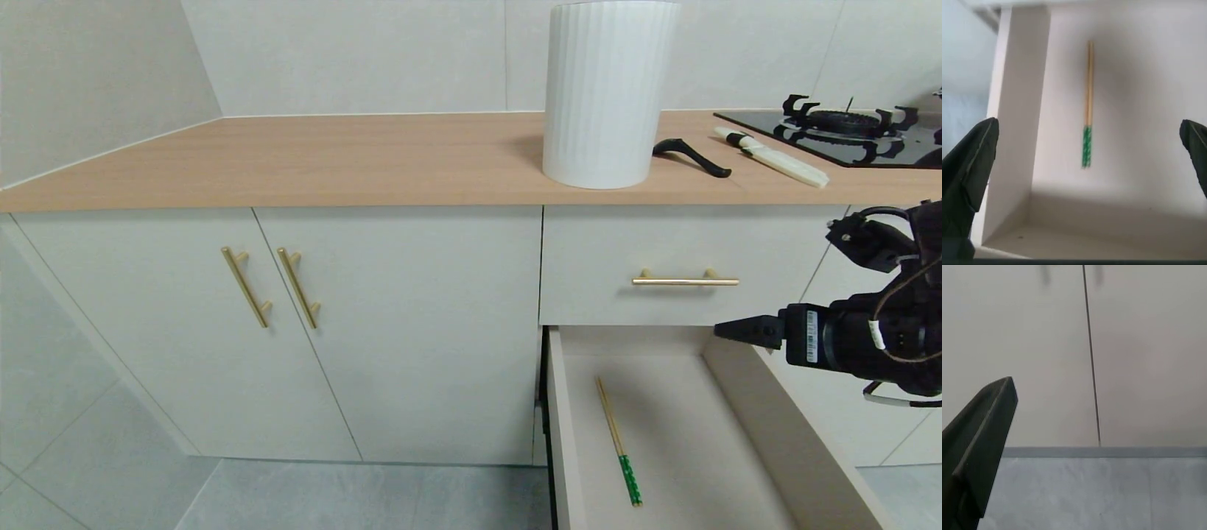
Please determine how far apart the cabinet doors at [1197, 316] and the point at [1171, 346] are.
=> 71 millimeters
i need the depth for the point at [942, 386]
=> 692 millimeters
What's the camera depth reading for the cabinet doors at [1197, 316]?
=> 527 millimeters
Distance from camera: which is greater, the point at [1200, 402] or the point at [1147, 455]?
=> The point at [1147, 455]
